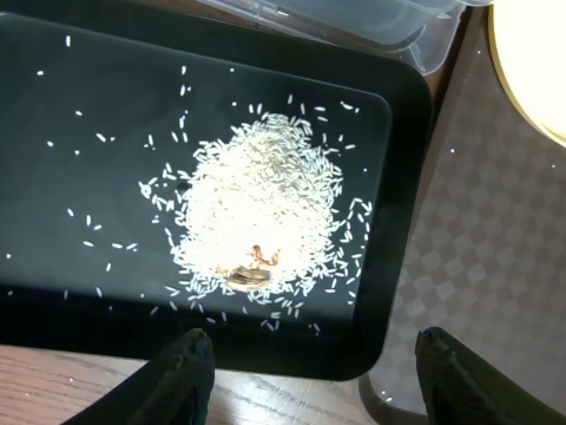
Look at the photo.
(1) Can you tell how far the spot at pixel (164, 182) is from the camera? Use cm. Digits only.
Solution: 24.1
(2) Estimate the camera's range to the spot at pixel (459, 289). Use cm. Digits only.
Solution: 25.9
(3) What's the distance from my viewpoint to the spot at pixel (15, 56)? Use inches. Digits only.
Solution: 9.0
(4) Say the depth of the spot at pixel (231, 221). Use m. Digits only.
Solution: 0.245
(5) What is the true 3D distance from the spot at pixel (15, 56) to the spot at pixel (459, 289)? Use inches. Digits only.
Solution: 12.3
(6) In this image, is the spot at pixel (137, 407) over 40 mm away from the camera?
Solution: Yes.
